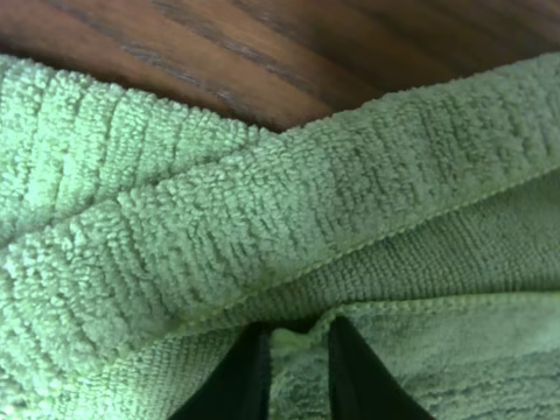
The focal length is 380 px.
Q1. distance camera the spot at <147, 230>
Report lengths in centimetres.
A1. About 9 cm.

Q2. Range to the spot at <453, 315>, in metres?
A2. About 0.10 m.

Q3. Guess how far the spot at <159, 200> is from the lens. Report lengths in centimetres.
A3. About 9 cm.

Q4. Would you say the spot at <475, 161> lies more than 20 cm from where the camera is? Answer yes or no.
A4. No.

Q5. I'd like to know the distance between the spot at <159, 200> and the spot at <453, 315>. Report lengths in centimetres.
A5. About 8 cm.

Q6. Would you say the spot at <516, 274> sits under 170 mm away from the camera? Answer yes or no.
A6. Yes.

